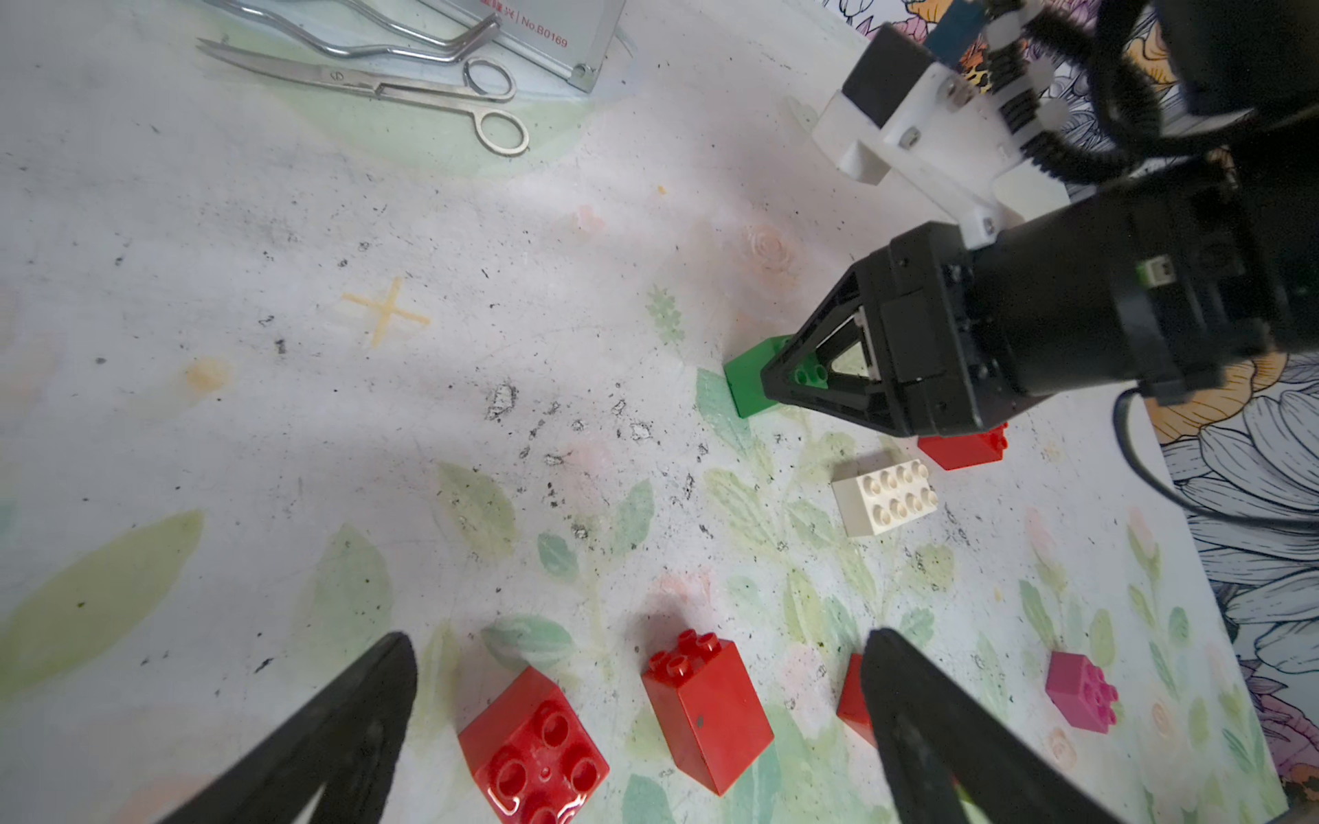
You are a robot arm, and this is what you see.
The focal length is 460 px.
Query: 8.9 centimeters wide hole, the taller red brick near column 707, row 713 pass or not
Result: yes
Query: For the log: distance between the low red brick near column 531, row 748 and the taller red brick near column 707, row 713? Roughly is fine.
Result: 7 centimeters
